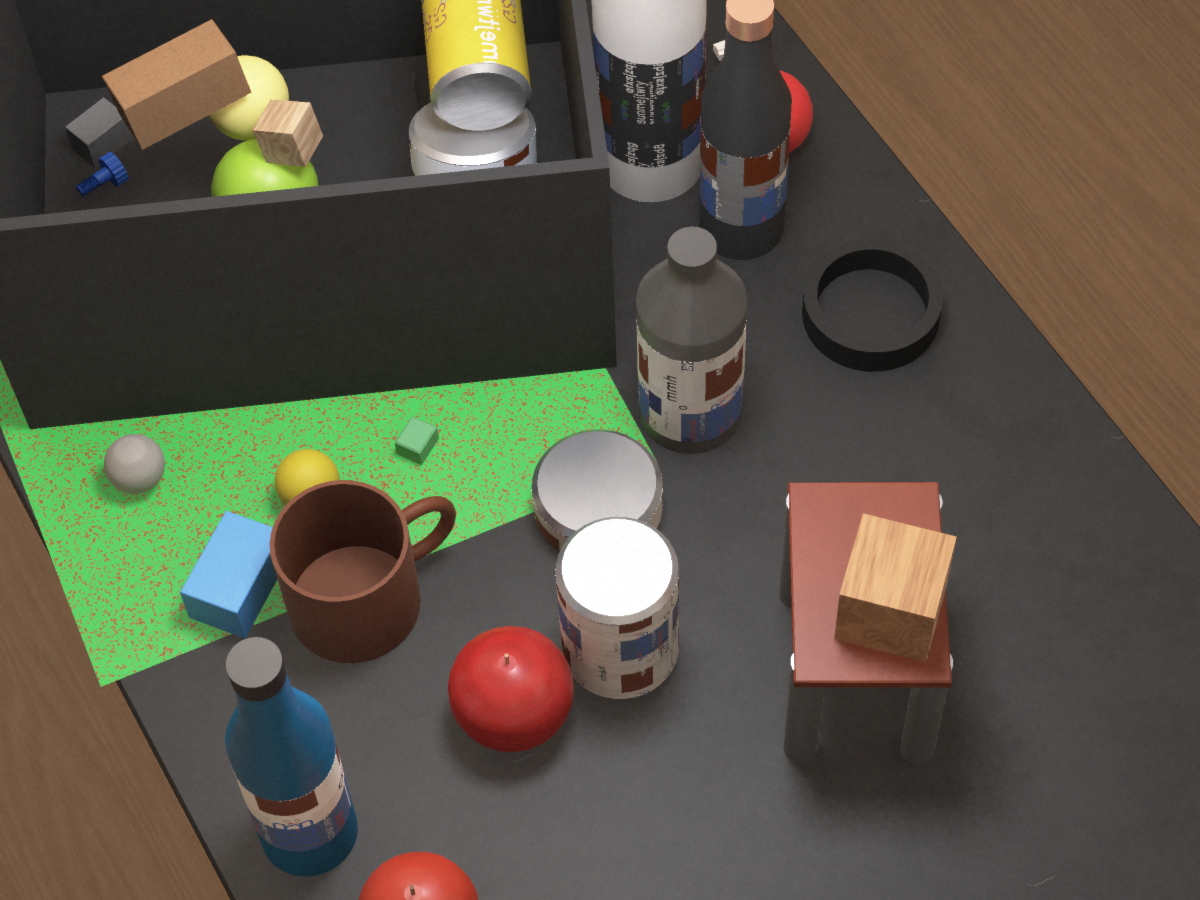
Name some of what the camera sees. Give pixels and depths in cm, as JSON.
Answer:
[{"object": "block", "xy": [98, 132], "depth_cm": 175.9}, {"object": "mug", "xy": [348, 560], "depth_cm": 160.2}]

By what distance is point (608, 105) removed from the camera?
1681mm

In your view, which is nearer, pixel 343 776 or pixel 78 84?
pixel 343 776

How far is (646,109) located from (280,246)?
0.289 meters

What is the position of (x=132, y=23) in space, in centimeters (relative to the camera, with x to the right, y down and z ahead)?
(-33.5, -30.5, 176.1)

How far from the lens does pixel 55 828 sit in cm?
252.4

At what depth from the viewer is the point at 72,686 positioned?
260.8cm

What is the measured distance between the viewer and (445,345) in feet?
5.363

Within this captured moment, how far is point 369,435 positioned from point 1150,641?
0.530 meters

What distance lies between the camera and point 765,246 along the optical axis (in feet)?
5.635

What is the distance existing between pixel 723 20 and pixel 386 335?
40.4cm

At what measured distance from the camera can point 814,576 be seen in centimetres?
145.6

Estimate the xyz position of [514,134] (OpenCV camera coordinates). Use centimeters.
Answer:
(-5.7, -21.0, 163.6)

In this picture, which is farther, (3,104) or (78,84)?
(78,84)

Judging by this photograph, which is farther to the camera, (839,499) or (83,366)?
(83,366)

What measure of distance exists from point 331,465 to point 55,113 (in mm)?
395

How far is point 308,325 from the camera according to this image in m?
1.598

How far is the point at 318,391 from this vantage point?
166.5cm
